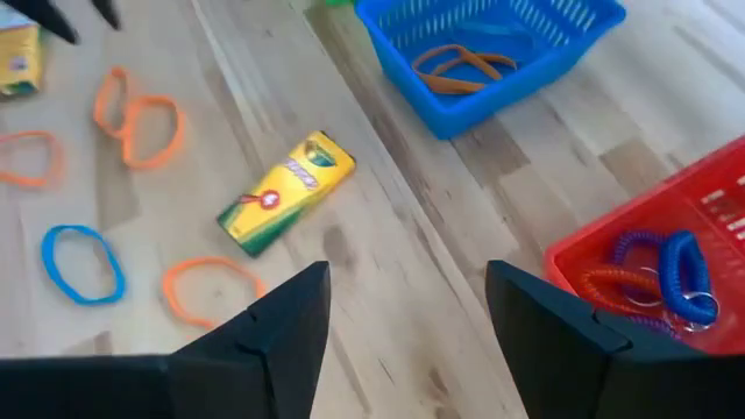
Which way should the red basket seen at (651, 274) be pushed to move it toward the nearest side edge of the photo, right or left? right
To set a cup down right next to the red basket seen at (651, 274), which side of the image should it go on, left or right? right
